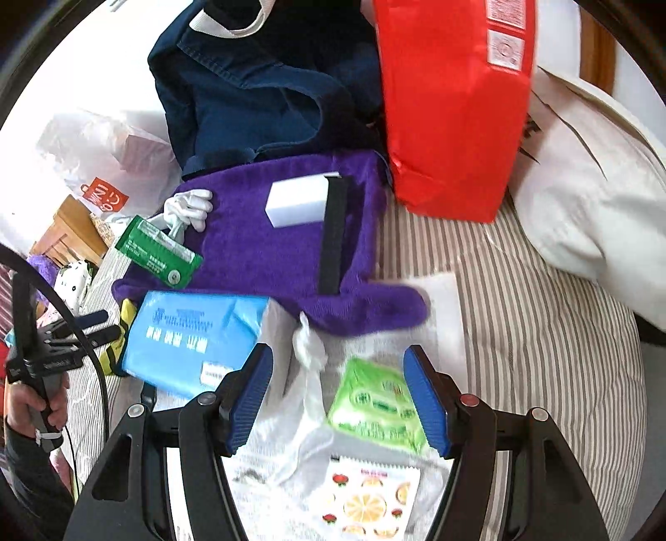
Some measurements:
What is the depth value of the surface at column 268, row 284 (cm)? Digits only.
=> 24.4
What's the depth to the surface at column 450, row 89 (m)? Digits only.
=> 0.132
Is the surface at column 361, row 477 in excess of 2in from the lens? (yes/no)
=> Yes.
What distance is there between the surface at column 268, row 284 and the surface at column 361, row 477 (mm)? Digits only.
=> 189
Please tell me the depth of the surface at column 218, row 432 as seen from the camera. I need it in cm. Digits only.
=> 6.2
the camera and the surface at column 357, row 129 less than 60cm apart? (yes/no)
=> Yes.
